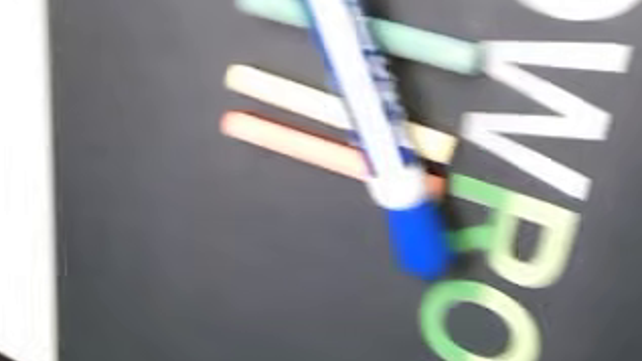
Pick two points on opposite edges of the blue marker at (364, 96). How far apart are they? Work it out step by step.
True size ≈ 1.8 cm
Endpoints: (342, 106), (396, 84)
Size in the image = √((396 − 342)² + (106 − 84)²) = 58 px
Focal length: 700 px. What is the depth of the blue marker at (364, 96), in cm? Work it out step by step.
Distance = focal length × true size ÷ size in the image = 700 × 1.8 ÷ 58 = 21.7 cm
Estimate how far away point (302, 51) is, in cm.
24.4
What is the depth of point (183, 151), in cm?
28.0
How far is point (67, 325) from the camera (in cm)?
34.4
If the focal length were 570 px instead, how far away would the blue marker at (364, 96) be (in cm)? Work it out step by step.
Distance = focal length × true size ÷ size in the image = 570 × 1.8 ÷ 58 = 17.7 cm
